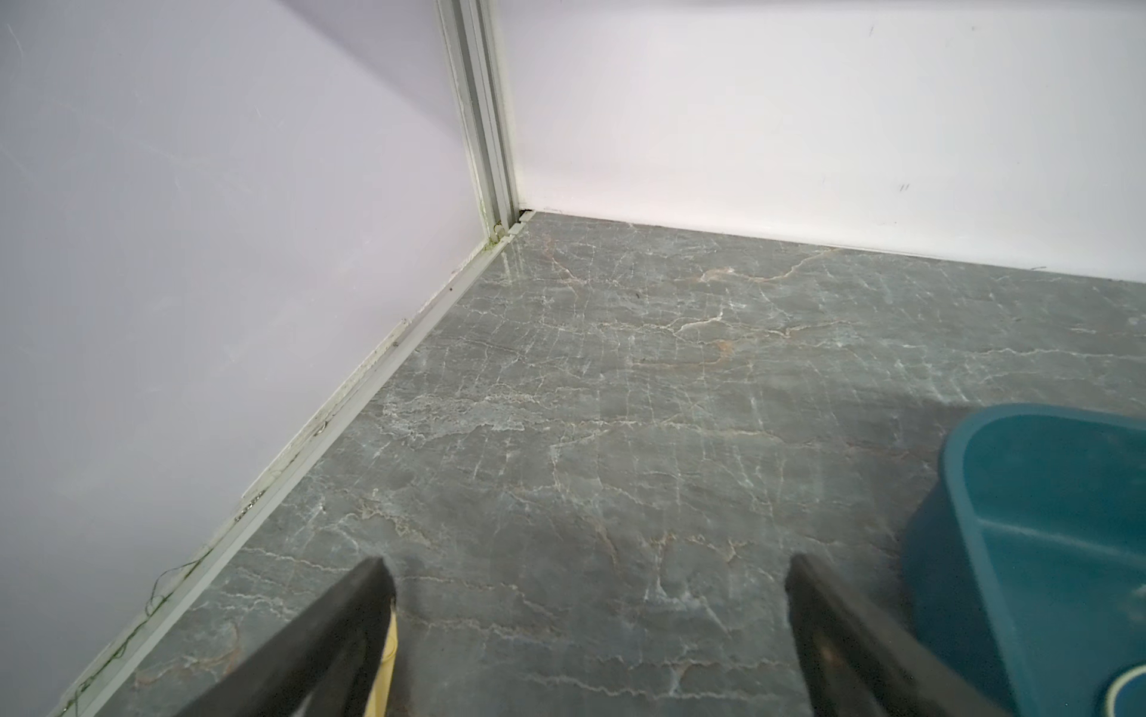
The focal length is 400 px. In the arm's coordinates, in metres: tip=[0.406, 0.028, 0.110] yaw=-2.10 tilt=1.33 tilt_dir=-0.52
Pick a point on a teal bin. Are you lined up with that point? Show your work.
Teal bin: pixel (1024, 541)
Where the gripper would land if lowered straight down: (589, 695)
Offset right in the picture ≈ 0.196 m
Offset up in the picture ≈ 0.044 m
Picture right, in the arm's axes = (cos(yaw), sin(yaw)) = (cos(-2.10), sin(-2.10)) = (-0.505, -0.863)
Picture up, in the arm's axes = (-sin(yaw), cos(yaw)) = (0.863, -0.505)
Move = offset right · picture right + offset up · picture up = 0.196 · (-0.505, -0.863) + 0.044 · (0.863, -0.505) = (-0.061, -0.191) m
Goal = tip + move = (0.406, 0.028) + (-0.061, -0.191) = (0.345, -0.163) m
Distance to move = √((-0.061)² + (-0.191)²) = 0.201 m
Lined up (within 0.02 m)? 0.201 ≥ 0.02, so no
